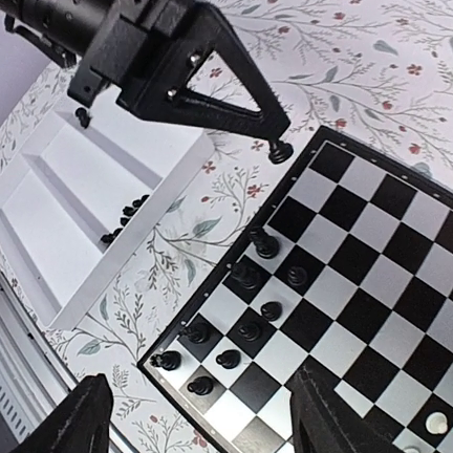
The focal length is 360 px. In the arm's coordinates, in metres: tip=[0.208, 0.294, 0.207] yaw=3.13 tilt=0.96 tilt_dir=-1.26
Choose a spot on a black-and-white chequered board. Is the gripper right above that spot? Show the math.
Black-and-white chequered board: pixel (406, 262)
Spot straight below the gripper: (303, 372)
Error right in the image: about 0.092 m
Error up in the image: about 0.071 m
Image right, in the arm's axes = (cos(yaw), sin(yaw)) = (cos(3.13), sin(3.13)) = (-1.000, 0.012)
Image up, in the arm's axes = (-sin(yaw), cos(yaw)) = (-0.012, -1.000)
Move = error right * image right + error up * image up = 0.092 * (-1.000, 0.012) + 0.071 * (-0.012, -1.000) = (-0.093, -0.070) m
New position = tip + move = (0.208, 0.294) + (-0.093, -0.070) = (0.115, 0.224) m
Length of the move = sqrt((-0.093)^2 + (-0.070)^2) = 0.116 m
Lined up (within 0.02 m)? 0.116 >= 0.02, so no
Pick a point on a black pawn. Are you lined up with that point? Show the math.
Black pawn: pixel (266, 244)
Spot straight below the gripper: (303, 372)
Error right in the image: about -0.016 m
Error up in the image: about 0.104 m
Image right, in the arm's axes = (cos(yaw), sin(yaw)) = (cos(3.13), sin(3.13)) = (-1.000, 0.012)
Image up, in the arm's axes = (-sin(yaw), cos(yaw)) = (-0.012, -1.000)
Move = error right * image right + error up * image up = -0.016 * (-1.000, 0.012) + 0.104 * (-0.012, -1.000) = (0.015, -0.104) m
New position = tip + move = (0.208, 0.294) + (0.015, -0.104) = (0.223, 0.190) m
Length of the move = sqrt(0.015^2 + (-0.104)^2) = 0.105 m
Lined up (within 0.02 m)? 0.105 >= 0.02, so no
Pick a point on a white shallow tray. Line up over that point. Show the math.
White shallow tray: pixel (61, 195)
Spot straight below the gripper: (303, 372)
Error right in the image: about -0.281 m
Error up in the image: about 0.222 m
Image right, in the arm's axes = (cos(yaw), sin(yaw)) = (cos(3.13), sin(3.13)) = (-1.000, 0.012)
Image up, in the arm's axes = (-sin(yaw), cos(yaw)) = (-0.012, -1.000)
Move = error right * image right + error up * image up = -0.281 * (-1.000, 0.012) + 0.222 * (-0.012, -1.000) = (0.278, -0.225) m
New position = tip + move = (0.208, 0.294) + (0.278, -0.225) = (0.486, 0.069) m
Length of the move = sqrt(0.278^2 + (-0.225)^2) = 0.358 m
Already lined up (within 0.02 m)? 0.358 >= 0.02, so no
